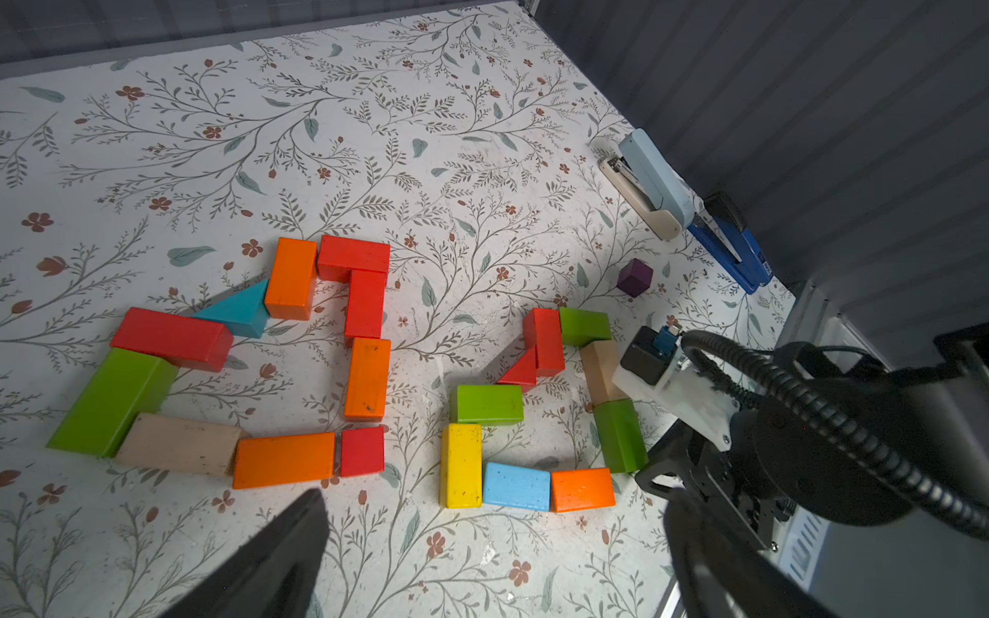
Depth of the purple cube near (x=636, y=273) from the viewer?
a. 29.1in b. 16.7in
b
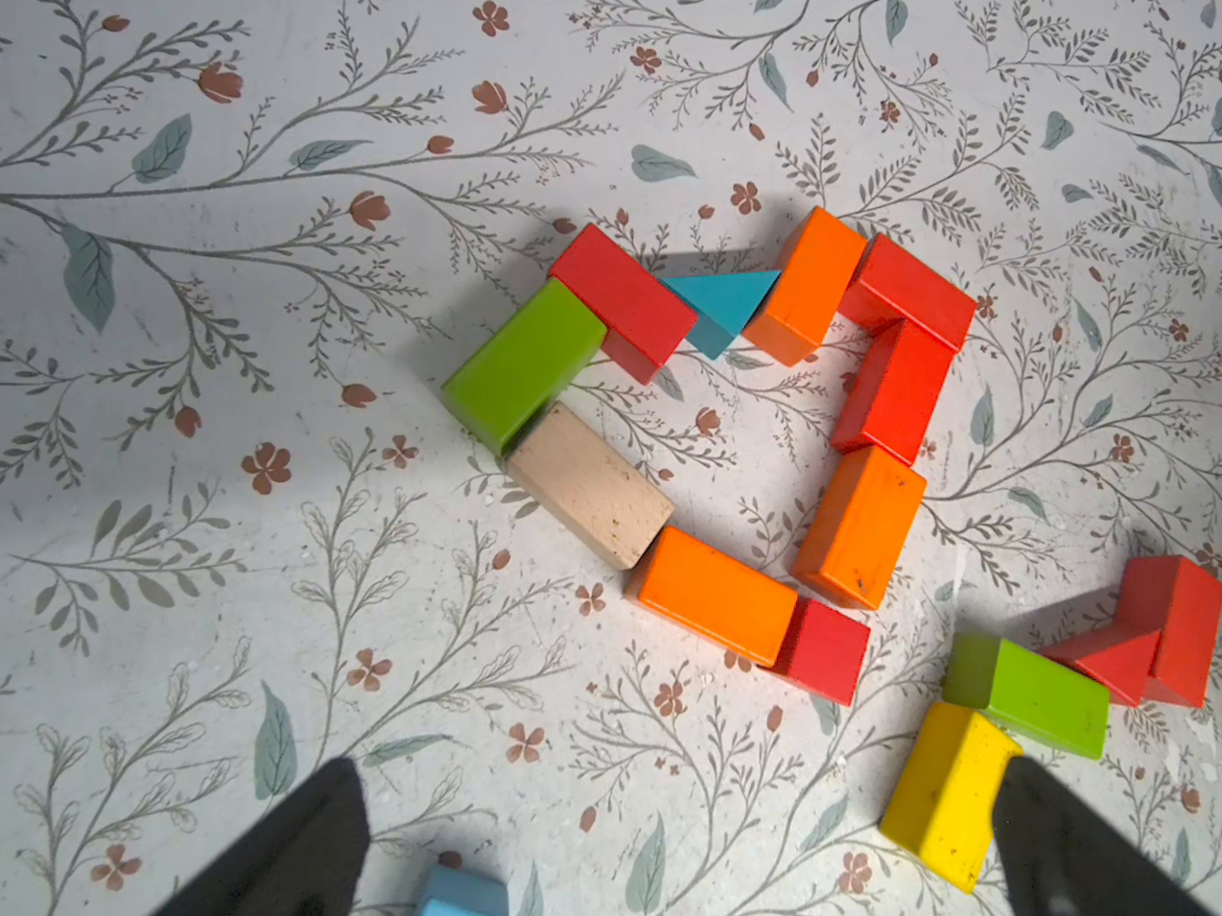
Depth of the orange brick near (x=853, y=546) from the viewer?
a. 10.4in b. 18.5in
a
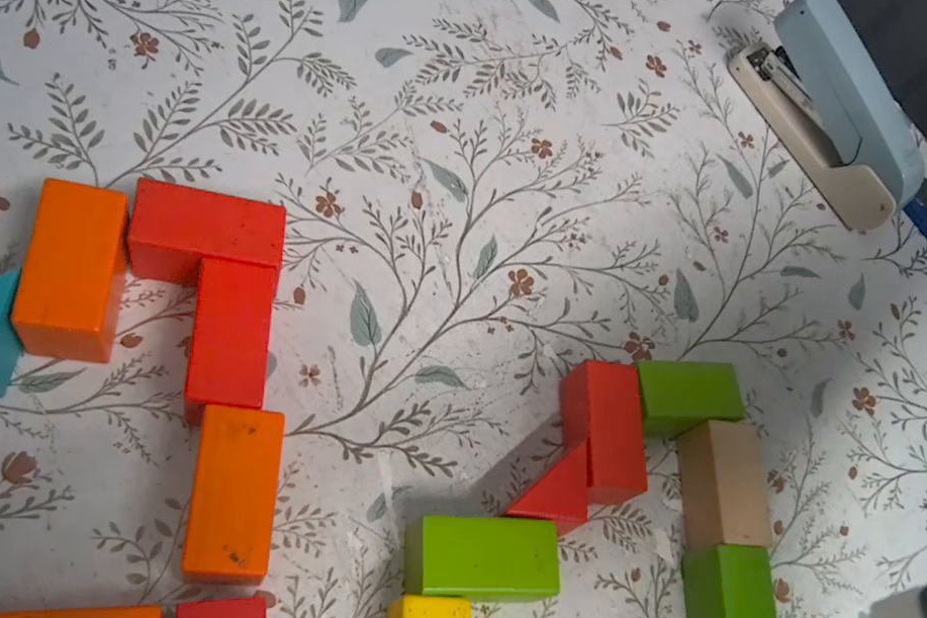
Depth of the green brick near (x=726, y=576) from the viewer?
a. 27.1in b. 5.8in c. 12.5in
c
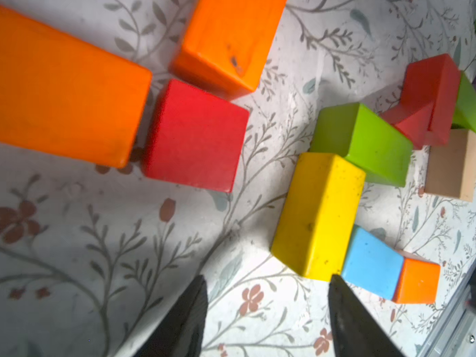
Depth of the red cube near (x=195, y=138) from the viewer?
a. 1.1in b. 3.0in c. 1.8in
b
